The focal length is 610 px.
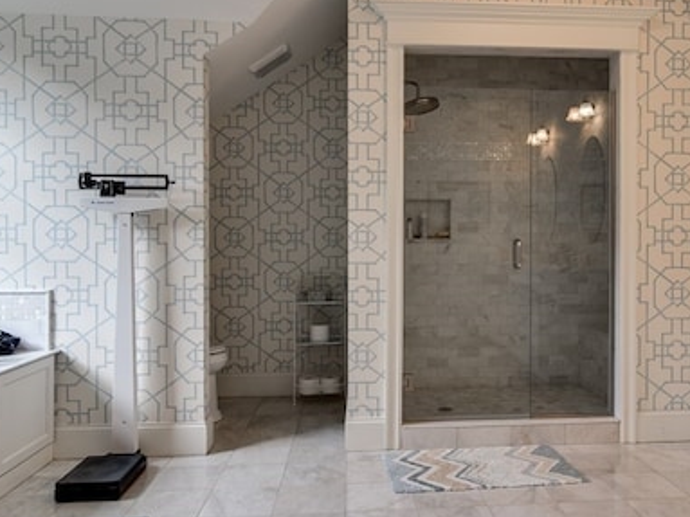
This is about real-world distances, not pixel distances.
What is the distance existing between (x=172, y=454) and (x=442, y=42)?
2622mm

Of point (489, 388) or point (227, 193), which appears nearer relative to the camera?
point (489, 388)

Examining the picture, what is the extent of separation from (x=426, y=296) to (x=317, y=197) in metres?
1.27

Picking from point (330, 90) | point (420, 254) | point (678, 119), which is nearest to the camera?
point (678, 119)

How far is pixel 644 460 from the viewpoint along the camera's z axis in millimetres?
2985

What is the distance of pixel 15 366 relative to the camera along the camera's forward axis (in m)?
3.07

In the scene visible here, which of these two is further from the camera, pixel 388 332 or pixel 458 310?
pixel 458 310

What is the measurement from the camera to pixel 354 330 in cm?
335

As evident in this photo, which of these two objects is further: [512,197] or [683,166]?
[512,197]

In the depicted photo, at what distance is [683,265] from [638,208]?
424mm

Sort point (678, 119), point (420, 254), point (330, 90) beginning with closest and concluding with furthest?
1. point (678, 119)
2. point (420, 254)
3. point (330, 90)

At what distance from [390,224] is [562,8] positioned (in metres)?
1.50

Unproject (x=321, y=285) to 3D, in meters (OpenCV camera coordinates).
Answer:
(-0.16, 0.20, 4.63)

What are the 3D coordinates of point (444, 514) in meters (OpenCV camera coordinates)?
(0.41, 1.06, 2.50)

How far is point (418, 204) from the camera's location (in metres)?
3.74

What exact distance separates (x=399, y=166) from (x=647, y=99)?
1458 millimetres

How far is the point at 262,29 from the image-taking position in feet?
11.6

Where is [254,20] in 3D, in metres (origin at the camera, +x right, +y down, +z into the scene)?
(-0.46, -1.26, 3.35)

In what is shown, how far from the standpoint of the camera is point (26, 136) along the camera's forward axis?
134 inches

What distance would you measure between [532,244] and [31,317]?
2834mm

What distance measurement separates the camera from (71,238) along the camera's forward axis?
11.2 feet

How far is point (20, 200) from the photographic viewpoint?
11.2ft

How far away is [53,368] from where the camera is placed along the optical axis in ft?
11.2
